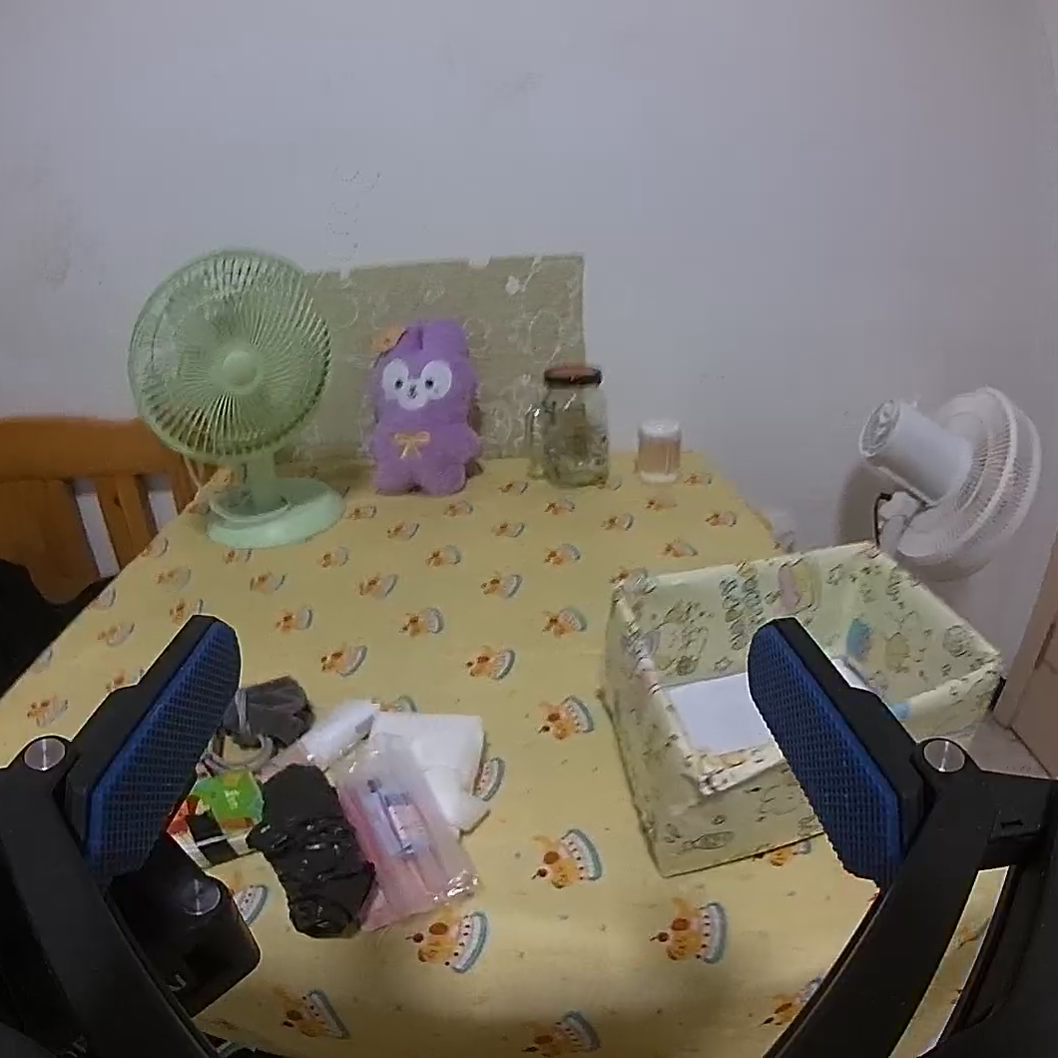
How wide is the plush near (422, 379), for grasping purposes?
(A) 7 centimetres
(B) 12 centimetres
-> (B)
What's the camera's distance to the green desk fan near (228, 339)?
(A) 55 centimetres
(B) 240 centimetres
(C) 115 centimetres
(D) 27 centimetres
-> (A)
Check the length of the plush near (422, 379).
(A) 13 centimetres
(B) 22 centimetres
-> (B)
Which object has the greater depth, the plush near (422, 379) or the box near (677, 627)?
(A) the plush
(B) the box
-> (A)
